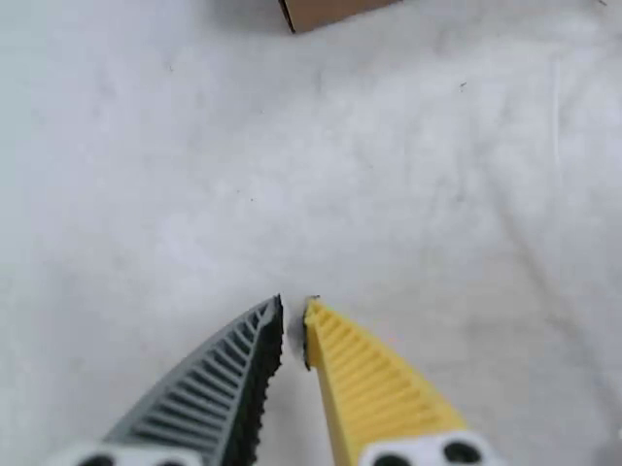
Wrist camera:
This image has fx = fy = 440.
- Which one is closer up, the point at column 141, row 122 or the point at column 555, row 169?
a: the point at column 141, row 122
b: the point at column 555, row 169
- b
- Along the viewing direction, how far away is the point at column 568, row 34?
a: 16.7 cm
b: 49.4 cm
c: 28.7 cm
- a
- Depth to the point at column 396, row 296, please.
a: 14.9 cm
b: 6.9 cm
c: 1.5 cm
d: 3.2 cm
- a
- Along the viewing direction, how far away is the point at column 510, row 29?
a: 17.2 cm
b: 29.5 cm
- a
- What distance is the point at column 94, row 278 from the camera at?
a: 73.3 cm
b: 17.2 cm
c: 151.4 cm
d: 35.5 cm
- b
